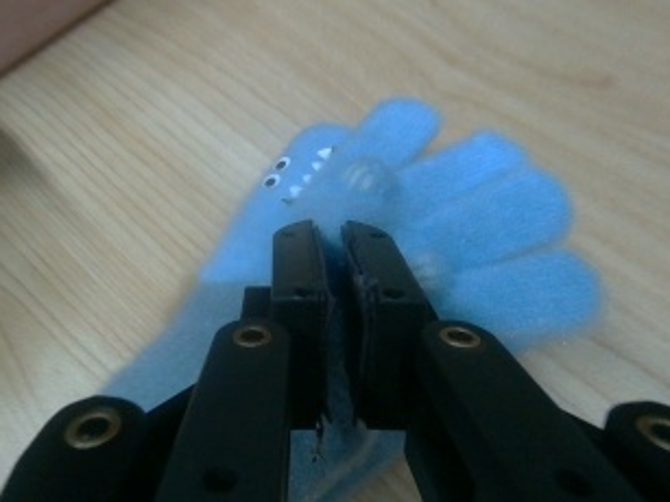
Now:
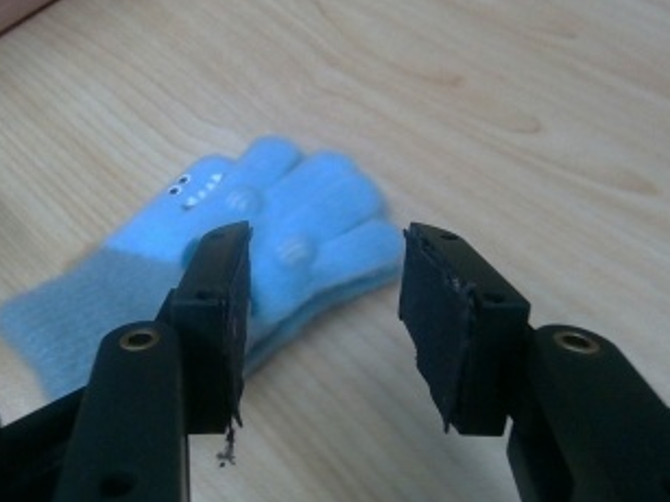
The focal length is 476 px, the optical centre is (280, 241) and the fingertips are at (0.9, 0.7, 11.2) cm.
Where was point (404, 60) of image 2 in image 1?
[539, 57]
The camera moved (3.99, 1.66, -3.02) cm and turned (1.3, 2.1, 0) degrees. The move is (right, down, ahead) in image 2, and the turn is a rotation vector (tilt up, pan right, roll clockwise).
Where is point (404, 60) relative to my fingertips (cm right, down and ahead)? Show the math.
Match in image 1: (539, 57)
Lens distortion: small
Without the rotation = (539, 57) rotated by (-1.3, -2.1, 0) degrees = (515, 73)
Parallax in x = 515 - 404 = 111 px
Pixels from centre = 515 - 280 = 235 px
Depth = (focal length * move right - pixels from centre * move ahead) / parallax = (476 * 3.99 - 235 * (-3.02)) / 111 = (1899.24 - (-709.7)) / 111 = 2608.94 / 111 = 23.5 cm
Right of the camera = (x - centre x) * depth / focal length = (404 - 280) * 23.5 / 476 = 6.1 cm
Down from the camera = (y - centre y) * depth / focal length = (60 - 241) * 23.5 / 476 = -8.9 cm
Offset = (right, down, depth) - fingertips = (6.1, -8.9, 23.5) - (0.9, 0.7, 11.2) = (5.2, -9.6, 12.3) cm
Would the fingertips close on that exact spot? no
